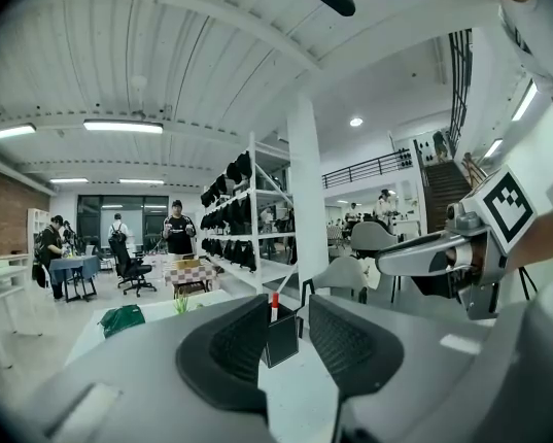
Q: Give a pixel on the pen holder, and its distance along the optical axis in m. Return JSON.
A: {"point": [280, 339], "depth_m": 0.29}
